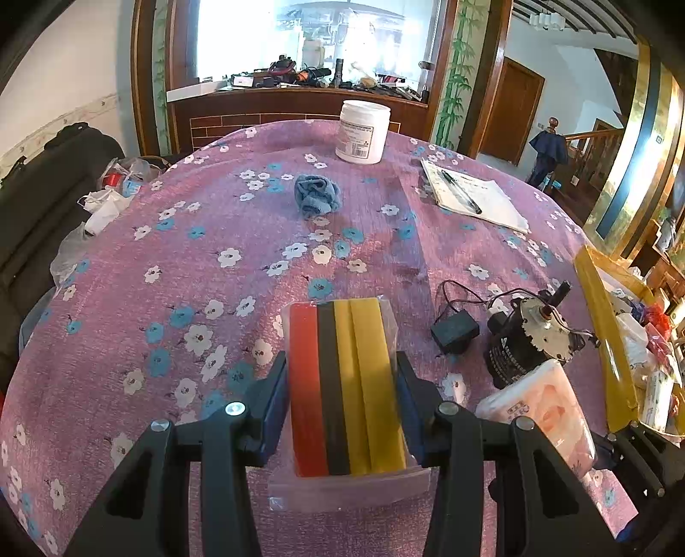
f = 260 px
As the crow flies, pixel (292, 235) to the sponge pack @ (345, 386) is 19.0 cm.
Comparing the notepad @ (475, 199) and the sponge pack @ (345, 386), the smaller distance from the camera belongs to the sponge pack.
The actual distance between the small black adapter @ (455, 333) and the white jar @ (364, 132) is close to 35.8 cm.
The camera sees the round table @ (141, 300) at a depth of 17.9 cm.
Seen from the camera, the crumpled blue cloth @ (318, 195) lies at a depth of 27.2 cm.
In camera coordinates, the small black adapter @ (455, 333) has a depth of 17.8 cm.
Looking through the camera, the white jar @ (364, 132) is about 37.9 cm away.
